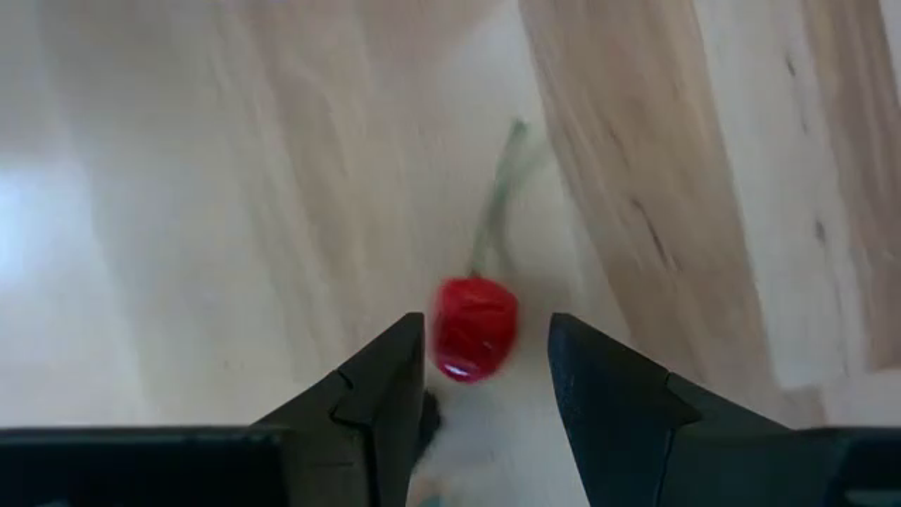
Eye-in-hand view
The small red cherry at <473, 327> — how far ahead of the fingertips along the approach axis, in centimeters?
0.8cm
